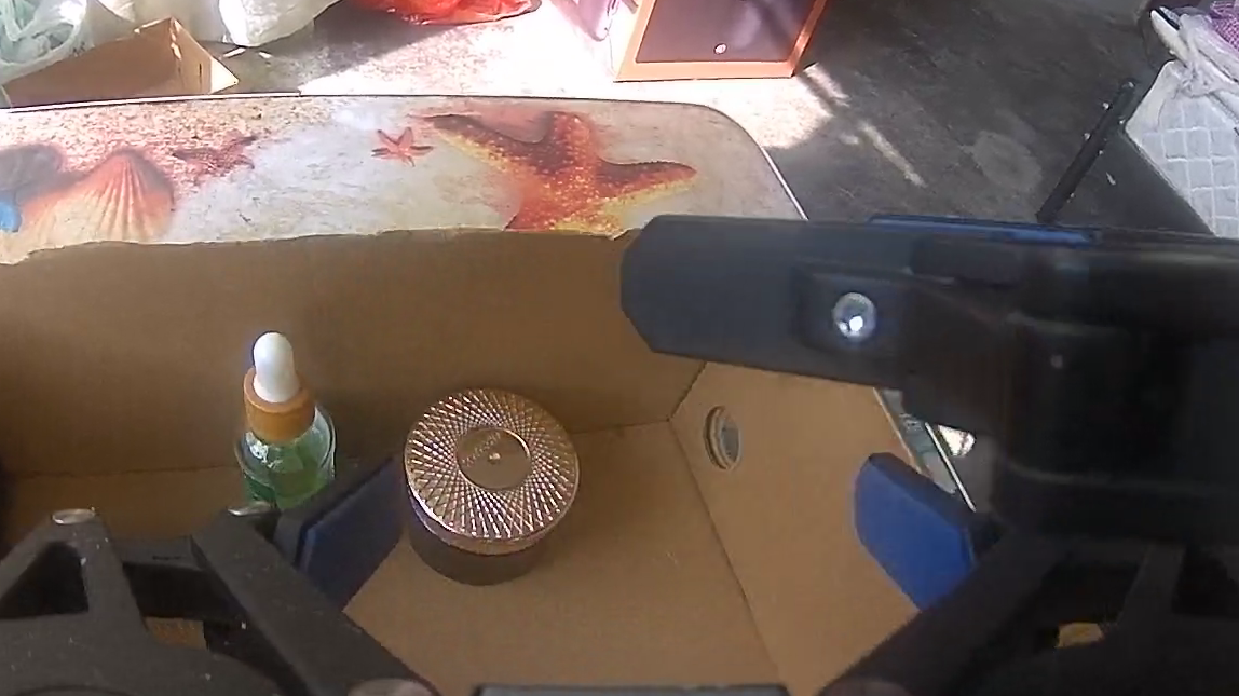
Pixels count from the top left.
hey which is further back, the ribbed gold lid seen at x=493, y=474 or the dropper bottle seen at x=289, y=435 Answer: The ribbed gold lid
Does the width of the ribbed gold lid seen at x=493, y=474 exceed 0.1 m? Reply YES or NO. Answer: NO
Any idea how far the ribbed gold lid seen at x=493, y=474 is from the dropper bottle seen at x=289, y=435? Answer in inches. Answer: 2.7 in
